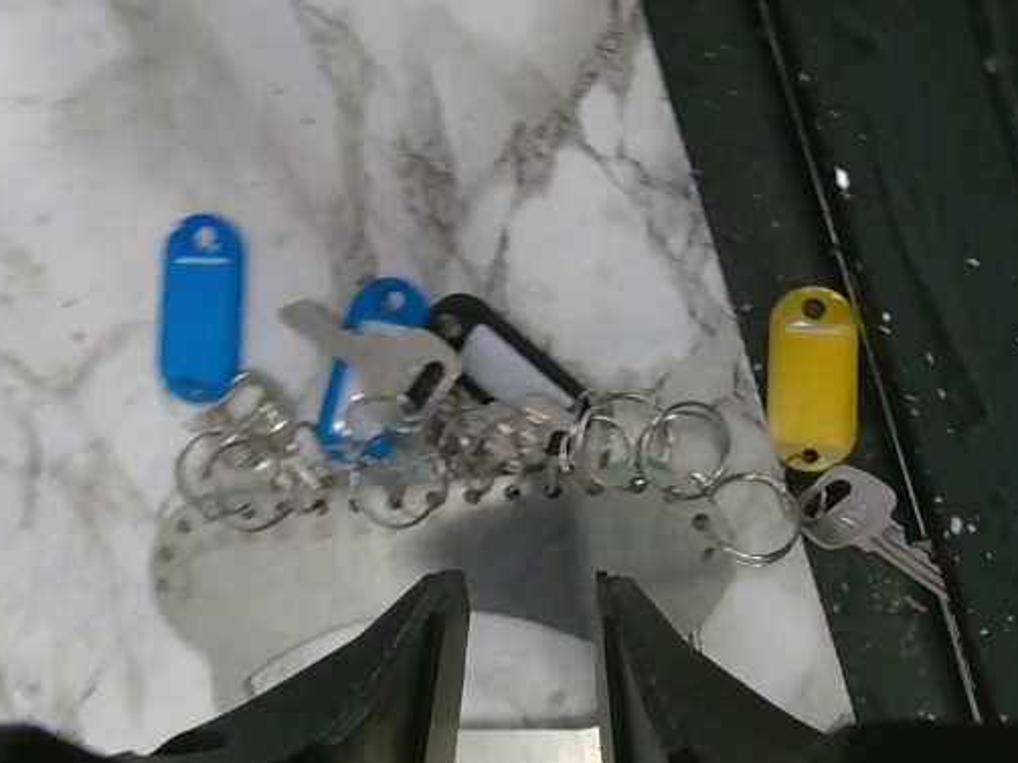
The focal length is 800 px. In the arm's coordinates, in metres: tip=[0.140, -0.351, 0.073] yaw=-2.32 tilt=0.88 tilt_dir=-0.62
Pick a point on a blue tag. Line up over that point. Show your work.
Blue tag: pixel (201, 308)
Spot straight below the gripper: (570, 569)
Gap right in the picture ≈ -0.095 m
Gap up in the picture ≈ 0.067 m
Picture right, in the arm's axes = (cos(yaw), sin(yaw)) = (cos(-2.32), sin(-2.32)) = (-0.681, -0.732)
Picture up, in the arm's axes = (-sin(yaw), cos(yaw)) = (0.732, -0.681)
Move = gap right × picture right + gap up × picture up = -0.095 × (-0.681, -0.732) + 0.067 × (0.732, -0.681) = (0.114, 0.024) m
New position = tip + move = (0.140, -0.351) + (0.114, 0.024) = (0.254, -0.327) m
Distance to move = √(0.114² + 0.024²) = 0.116 m
Lined up to begin with (within 0.02 m)? 0.116 ≥ 0.02, so no
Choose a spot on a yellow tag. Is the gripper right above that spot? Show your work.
Yellow tag: pixel (812, 322)
Spot straight below the gripper: (570, 569)
Gap right in the picture ≈ 0.060 m
Gap up in the picture ≈ 0.061 m
Picture right, in the arm's axes = (cos(yaw), sin(yaw)) = (cos(-2.32), sin(-2.32)) = (-0.681, -0.732)
Picture up, in the arm's axes = (-sin(yaw), cos(yaw)) = (0.732, -0.681)
Move = gap right × picture right + gap up × picture up = 0.060 × (-0.681, -0.732) + 0.061 × (0.732, -0.681) = (0.004, -0.085) m
New position = tip + move = (0.140, -0.351) + (0.004, -0.085) = (0.144, -0.436) m
Distance to move = √(0.004² + (-0.085)²) = 0.085 m
Lined up (within 0.02 m)? 0.085 ≥ 0.02, so no
